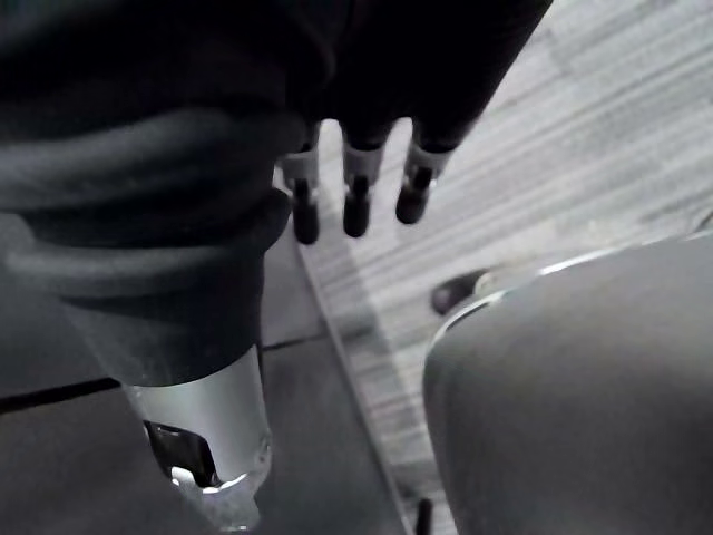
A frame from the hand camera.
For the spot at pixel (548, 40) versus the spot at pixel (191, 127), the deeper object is the spot at pixel (548, 40).
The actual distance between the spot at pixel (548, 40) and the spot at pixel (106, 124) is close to 0.69 m.
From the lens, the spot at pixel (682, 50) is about 0.46 m away.
